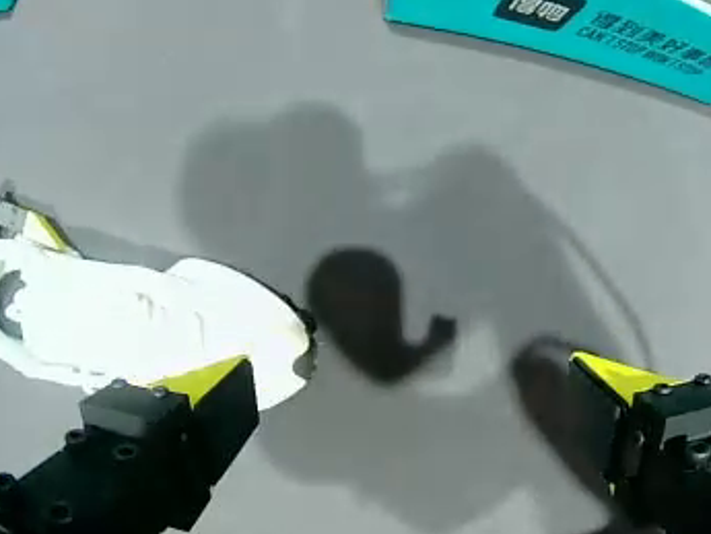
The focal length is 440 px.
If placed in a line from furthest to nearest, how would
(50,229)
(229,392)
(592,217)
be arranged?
(592,217) > (50,229) > (229,392)

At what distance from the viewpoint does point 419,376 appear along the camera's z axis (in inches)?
13.08

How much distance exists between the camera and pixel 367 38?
1.033ft

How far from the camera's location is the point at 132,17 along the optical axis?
30.4cm

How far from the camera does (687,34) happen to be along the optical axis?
0.221 meters

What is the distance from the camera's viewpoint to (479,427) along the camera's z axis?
0.337 metres

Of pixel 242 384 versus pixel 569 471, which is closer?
pixel 242 384

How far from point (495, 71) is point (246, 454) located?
0.377 metres

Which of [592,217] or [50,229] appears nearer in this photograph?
[50,229]

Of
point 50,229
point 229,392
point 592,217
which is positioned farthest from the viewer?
point 592,217

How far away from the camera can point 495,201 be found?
0.327 metres

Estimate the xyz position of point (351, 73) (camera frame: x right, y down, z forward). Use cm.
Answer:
(-0.6, -14.9, 31.6)

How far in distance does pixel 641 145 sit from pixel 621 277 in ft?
0.414

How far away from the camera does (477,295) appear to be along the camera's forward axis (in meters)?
0.330

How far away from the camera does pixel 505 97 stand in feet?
1.056

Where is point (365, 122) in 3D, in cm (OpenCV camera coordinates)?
(0.7, -10.9, 31.9)

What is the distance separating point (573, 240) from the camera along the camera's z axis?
332 millimetres

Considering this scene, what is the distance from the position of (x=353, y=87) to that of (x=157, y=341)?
0.231m

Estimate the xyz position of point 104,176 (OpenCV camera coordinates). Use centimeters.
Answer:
(-20.9, -6.6, 31.2)

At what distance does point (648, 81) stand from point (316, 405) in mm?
416

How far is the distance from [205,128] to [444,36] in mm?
207

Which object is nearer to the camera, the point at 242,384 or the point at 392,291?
the point at 242,384

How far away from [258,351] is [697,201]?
421 millimetres
